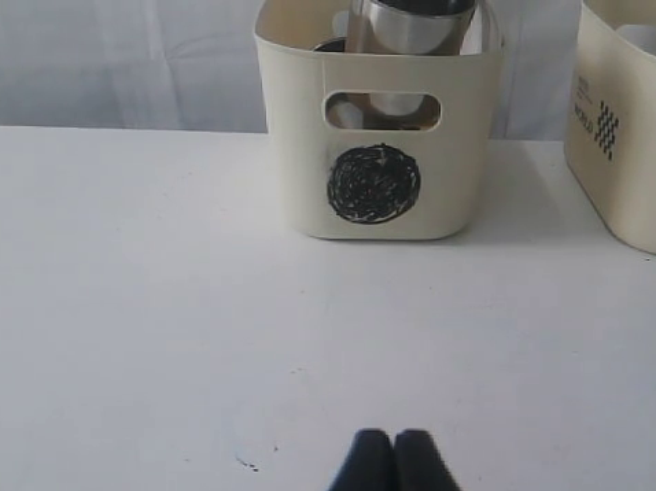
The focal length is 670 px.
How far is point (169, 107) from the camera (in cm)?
76.1
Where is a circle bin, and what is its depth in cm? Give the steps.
Pixel: (356, 181)
Endpoints: (268, 120), (490, 120)
Apparent size = 490 - 268 = 222 px
Physical size ≈ 15.5 cm
Distance = focal length * physical size / apparent size = 670 * 15.5 / 222 = 46.8 cm
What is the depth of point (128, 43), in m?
0.723
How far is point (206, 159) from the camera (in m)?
0.637
